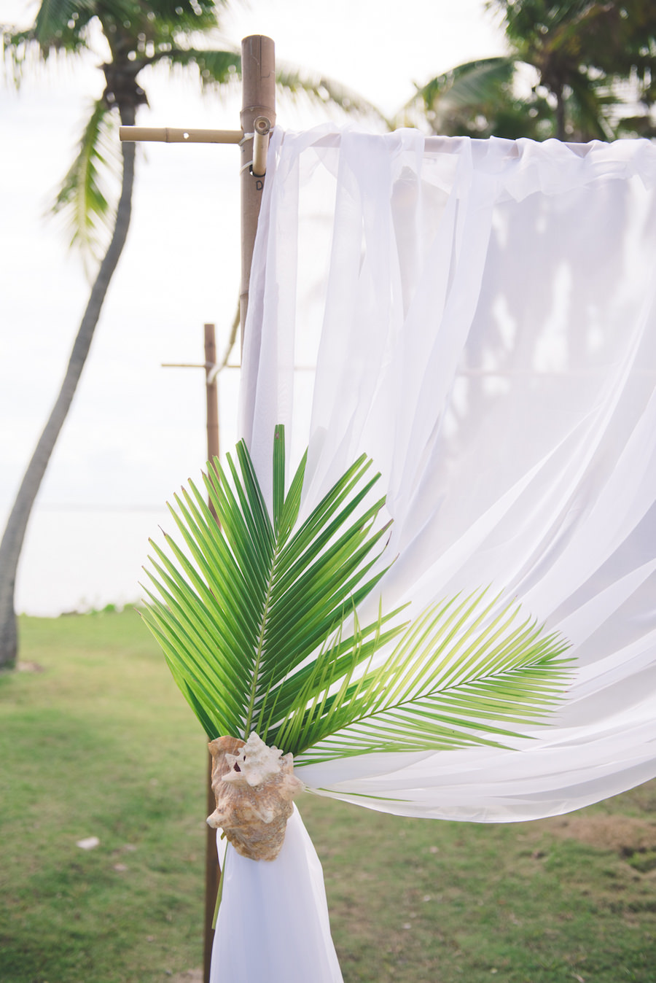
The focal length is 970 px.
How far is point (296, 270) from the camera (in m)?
1.89
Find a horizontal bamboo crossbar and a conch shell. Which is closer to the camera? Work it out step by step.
Horizontal bamboo crossbar: at (178, 135), depth ≈ 193.1 cm
Conch shell: at (252, 794), depth ≈ 170.5 cm
Compare the depths: 170.5 < 193.1
Closer to the camera: conch shell
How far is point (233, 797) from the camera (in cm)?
170.3
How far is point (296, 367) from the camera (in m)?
1.89
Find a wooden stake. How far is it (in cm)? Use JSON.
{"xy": [251, 111], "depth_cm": 191.5}
